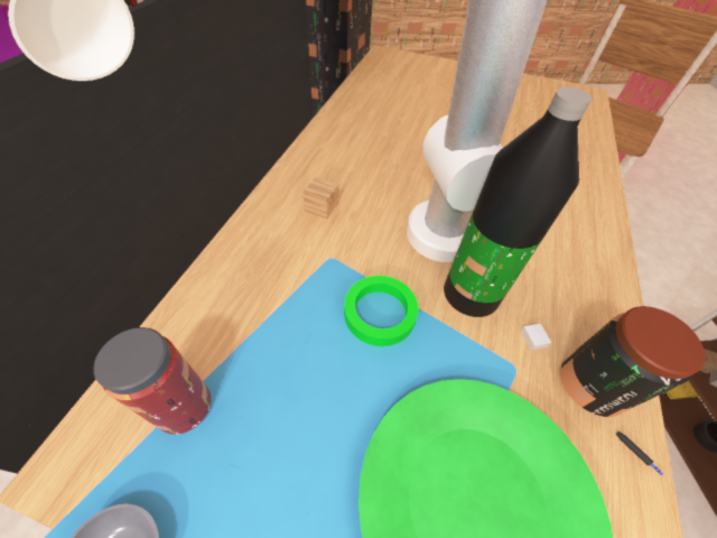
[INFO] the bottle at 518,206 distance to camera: 0.37 m
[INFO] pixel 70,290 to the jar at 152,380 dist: 0.47 m
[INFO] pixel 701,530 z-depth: 1.09 m
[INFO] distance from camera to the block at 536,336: 0.51 m
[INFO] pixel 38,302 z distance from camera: 0.59 m
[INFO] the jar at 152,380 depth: 0.32 m
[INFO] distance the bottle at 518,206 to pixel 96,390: 0.54 m
